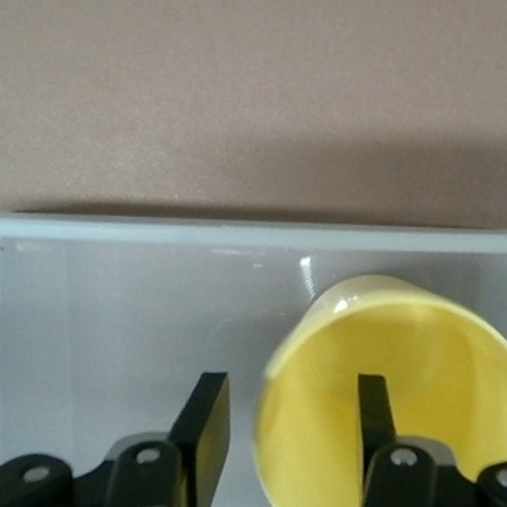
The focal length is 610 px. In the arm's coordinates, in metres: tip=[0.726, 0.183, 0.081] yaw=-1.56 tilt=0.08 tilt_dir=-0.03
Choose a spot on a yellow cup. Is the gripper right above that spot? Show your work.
Yellow cup: at (462, 391)
Where the gripper would land: (298, 385)
Offset right in the picture ≈ 0.056 m
Offset up in the picture ≈ -0.005 m
Picture right, in the arm's axes = (cos(yaw), sin(yaw)) = (cos(-1.56), sin(-1.56)) = (0.011, -1.000)
Picture up, in the arm's axes = (-sin(yaw), cos(yaw)) = (1.000, 0.011)
Move = offset right * picture right + offset up * picture up = 0.056 * (0.011, -1.000) + (-0.005) * (1.000, 0.011) = (-0.004, -0.056) m
Goal = tip + move = (0.726, 0.183) + (-0.004, -0.056) = (0.722, 0.127) m
Distance to move = sqrt((-0.004)^2 + (-0.056)^2) = 0.056 m
Lined up (within 0.02 m)? 0.056 >= 0.02, so no
